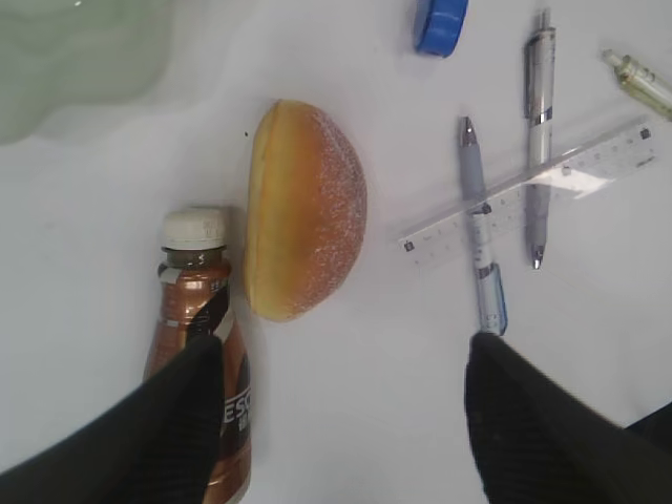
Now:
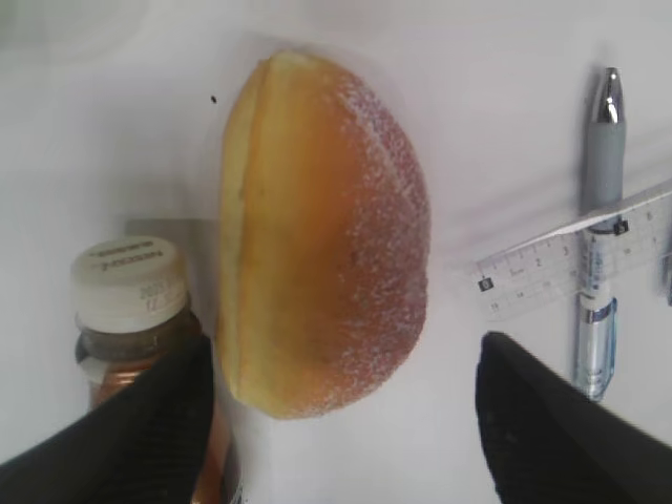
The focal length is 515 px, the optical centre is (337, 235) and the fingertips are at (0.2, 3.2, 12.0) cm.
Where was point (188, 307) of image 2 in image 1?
[224, 248]
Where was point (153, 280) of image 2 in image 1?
[211, 219]
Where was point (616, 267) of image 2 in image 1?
[489, 235]
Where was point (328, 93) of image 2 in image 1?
[308, 114]
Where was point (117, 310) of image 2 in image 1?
[189, 235]
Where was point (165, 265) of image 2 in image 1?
[216, 214]
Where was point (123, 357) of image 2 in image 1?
[189, 266]
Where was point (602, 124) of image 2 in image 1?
[466, 146]
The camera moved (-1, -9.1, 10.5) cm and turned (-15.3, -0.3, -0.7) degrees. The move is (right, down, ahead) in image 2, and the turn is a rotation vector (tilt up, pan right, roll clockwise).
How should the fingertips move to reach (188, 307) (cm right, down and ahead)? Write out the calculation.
Match in image 1: (224, 248)
Lens distortion: small
Corrected for the turn = (224, 248) rotated by (15.3, 0.3, 0.7) degrees = (224, 107)
Parallax in y = 107 − 307 = -200 px
Pixels from centre = 107 − 235 = -128 px
Depth = (focal length × move down − pixels from centre × move ahead) / parallax = (515 × (-9.1) − (-128) × 10.5) / (-200) = (-4686.5 − (-1344)) / (-200) = -3342.5 / (-200) = 16.7 cm
Right of the camera = (x − centre x) × depth / focal length = (188 − 337) × 16.7 / 515 = -4.8 cm
Down from the camera = (y − centre y) × depth / focal length = (307 − 235) × 16.7 / 515 = 2.3 cm
Offset = (right, down, depth) − fingertips = (-4.8, 2.3, 16.7) − (0.2, 3.2, 12.0) = (-5.0, -0.9, 4.7) cm
Would the fingertips close on that exact spot? no
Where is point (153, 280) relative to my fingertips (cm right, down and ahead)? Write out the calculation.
Match in image 1: (211, 219)
Lens distortion: small
Corrected for the turn = (211, 219) rotated by (15.3, 0.3, 0.7) degrees = (209, 75)
Parallax in y = 75 − 280 = -205 px
Pixels from centre = 75 − 235 = -160 px
Depth = (focal length × move down − pixels from centre × move ahead) / parallax = (515 × (-9.1) − (-160) × 10.5) / (-205) = (-4686.5 − (-1680)) / (-205) = -3006.5 / (-205) = 14.7 cm
Right of the camera = (x − centre x) × depth / focal length = (153 − 337) × 14.7 / 515 = -5.3 cm
Down from the camera = (y − centre y) × depth / focal length = (280 − 235) × 14.7 / 515 = 1.3 cm
Offset = (right, down, depth) − fingertips = (-5.3, 1.3, 14.7) − (0.2, 3.2, 12.0) = (-5.5, -1.9, 2.7) cm
Would the fingertips close on that exact spot? no
